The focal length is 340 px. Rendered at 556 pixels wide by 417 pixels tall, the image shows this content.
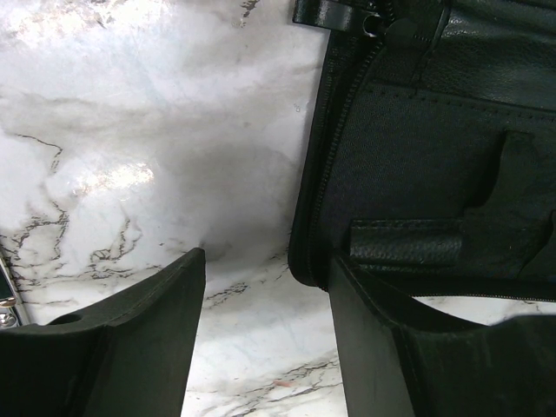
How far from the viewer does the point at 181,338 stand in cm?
11.2

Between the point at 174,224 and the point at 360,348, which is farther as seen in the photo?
the point at 174,224

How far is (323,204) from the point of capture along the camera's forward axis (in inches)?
5.62

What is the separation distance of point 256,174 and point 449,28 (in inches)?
3.39

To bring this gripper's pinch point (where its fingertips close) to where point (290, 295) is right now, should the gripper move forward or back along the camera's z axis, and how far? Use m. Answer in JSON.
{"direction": "forward", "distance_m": 0.023}

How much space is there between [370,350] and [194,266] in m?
0.074

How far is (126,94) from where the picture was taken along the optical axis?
0.383 feet

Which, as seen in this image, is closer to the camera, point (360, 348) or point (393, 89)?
point (360, 348)

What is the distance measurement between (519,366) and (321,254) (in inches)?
4.70

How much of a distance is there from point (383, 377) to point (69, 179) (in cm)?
12.6

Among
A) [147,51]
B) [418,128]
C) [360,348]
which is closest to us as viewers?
[360,348]

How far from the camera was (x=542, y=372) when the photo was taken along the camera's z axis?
0.106 feet

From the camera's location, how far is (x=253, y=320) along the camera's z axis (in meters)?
0.176

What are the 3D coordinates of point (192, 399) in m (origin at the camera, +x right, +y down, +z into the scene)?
(-0.052, 0.110, 0.199)

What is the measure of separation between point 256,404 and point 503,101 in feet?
0.684

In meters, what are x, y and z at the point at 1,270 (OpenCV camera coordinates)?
(-0.114, 0.024, 0.138)

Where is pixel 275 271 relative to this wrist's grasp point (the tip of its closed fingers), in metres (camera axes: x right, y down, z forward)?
(0.004, 0.009, 0.014)

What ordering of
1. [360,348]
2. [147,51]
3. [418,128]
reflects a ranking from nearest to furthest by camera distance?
[360,348], [147,51], [418,128]

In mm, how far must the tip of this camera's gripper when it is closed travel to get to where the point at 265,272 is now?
16

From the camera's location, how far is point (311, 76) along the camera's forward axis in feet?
0.404

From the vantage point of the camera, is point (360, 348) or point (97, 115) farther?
point (97, 115)

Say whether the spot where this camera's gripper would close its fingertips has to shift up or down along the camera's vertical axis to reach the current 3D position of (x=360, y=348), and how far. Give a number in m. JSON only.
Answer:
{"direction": "down", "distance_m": 0.017}

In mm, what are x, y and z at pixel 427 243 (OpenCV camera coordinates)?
(68, 14, 155)

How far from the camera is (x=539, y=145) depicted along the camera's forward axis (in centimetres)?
14.5

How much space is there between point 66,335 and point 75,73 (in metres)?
0.094

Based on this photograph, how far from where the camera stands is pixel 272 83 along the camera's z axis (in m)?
0.122

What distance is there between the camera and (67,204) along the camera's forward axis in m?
0.132
